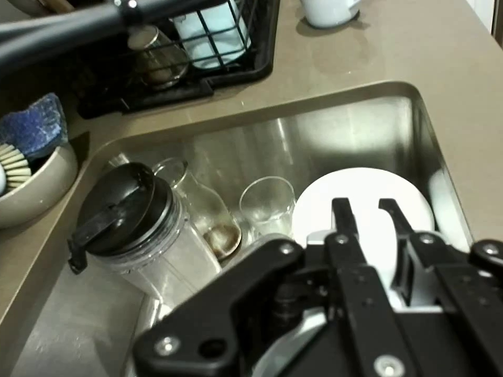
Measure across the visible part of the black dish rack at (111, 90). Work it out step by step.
Real size ≈ 29.2 cm
Edges: (71, 86), (275, 33)
Size in pixels = √((275 - 71)² + (86 - 33)²) = 211 px
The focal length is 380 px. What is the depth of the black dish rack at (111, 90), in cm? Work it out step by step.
Depth = focal length · real size / size in pixels = 380 · 29.2 / 211 = 52.6 cm
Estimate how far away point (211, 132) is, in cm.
47.5
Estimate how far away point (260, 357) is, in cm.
11.0
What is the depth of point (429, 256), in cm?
11.9
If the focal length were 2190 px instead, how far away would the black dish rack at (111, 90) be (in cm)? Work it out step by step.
Depth = focal length · real size / size in pixels = 2190 · 29.2 / 211 = 303.1 cm
